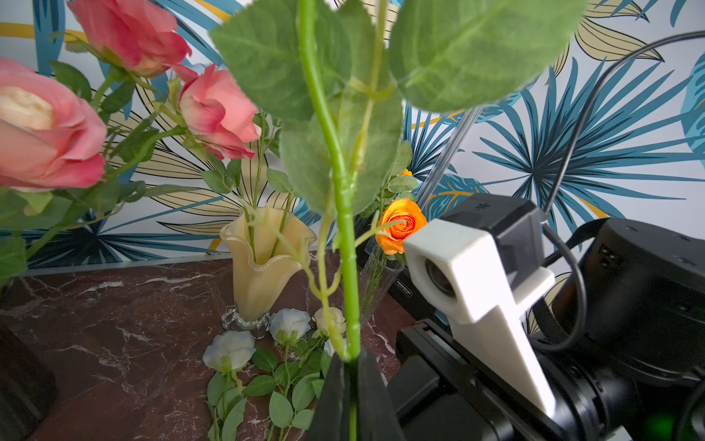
The depth at the loose white roses is 40.9 centimetres.
The real-world width of the loose white roses is close to 6.8 centimetres.
